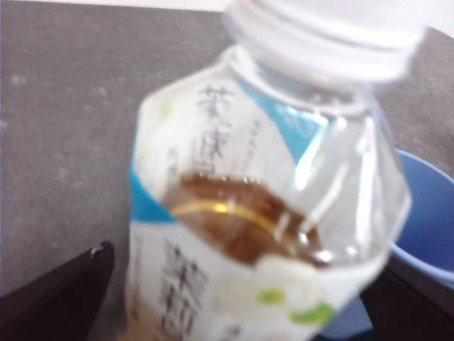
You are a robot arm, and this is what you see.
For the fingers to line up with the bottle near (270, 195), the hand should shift 1.7cm to the right.
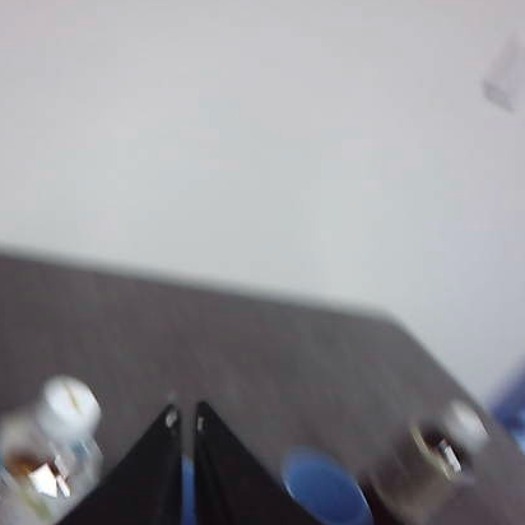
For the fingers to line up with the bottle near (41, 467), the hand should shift 8.2cm to the left.
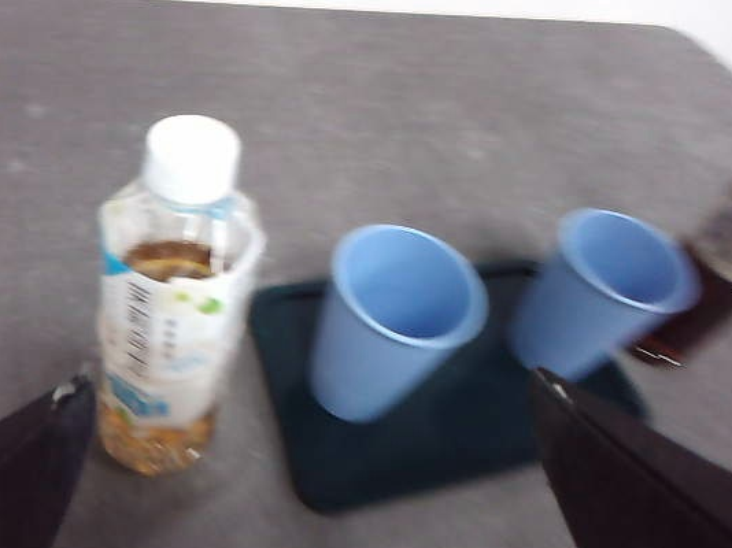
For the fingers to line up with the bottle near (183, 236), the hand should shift 5.0cm to the left.
